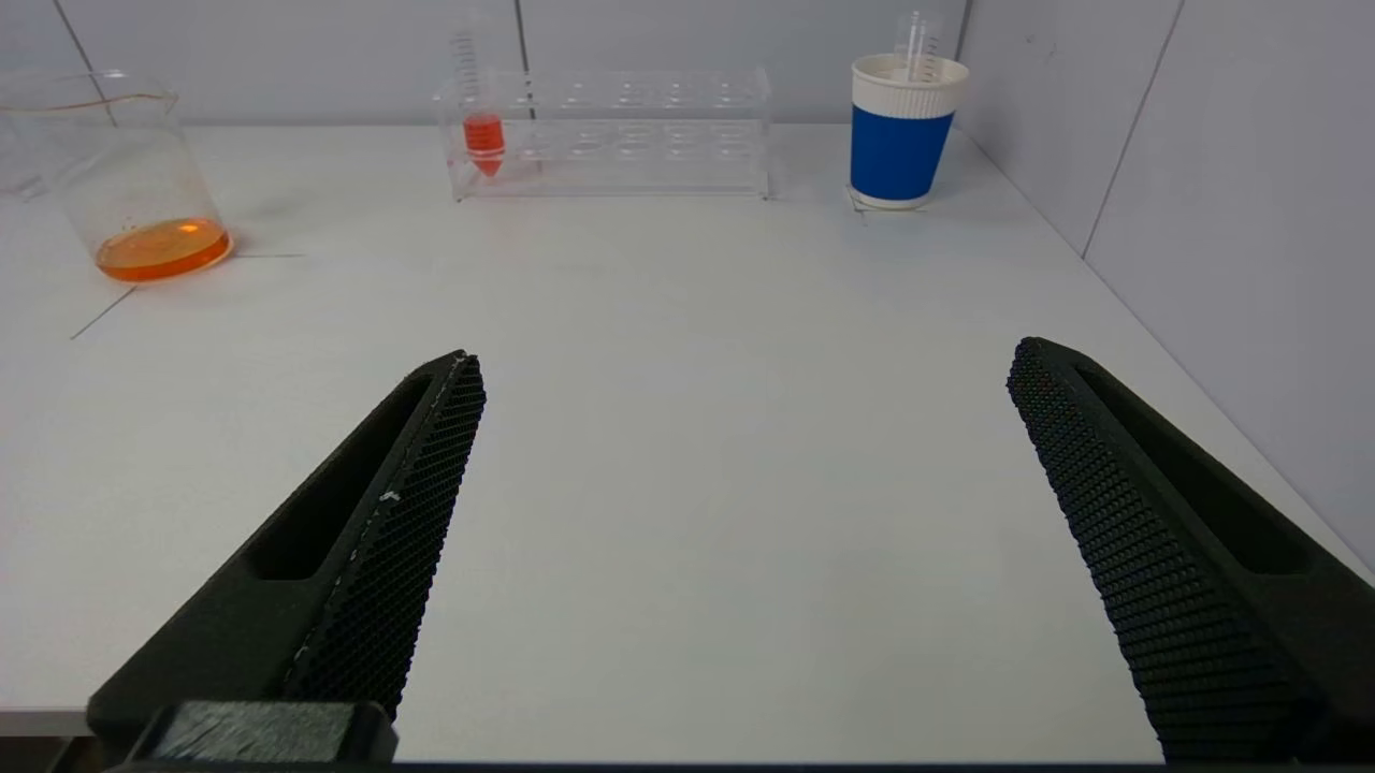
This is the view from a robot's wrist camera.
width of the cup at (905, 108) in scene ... 63mm
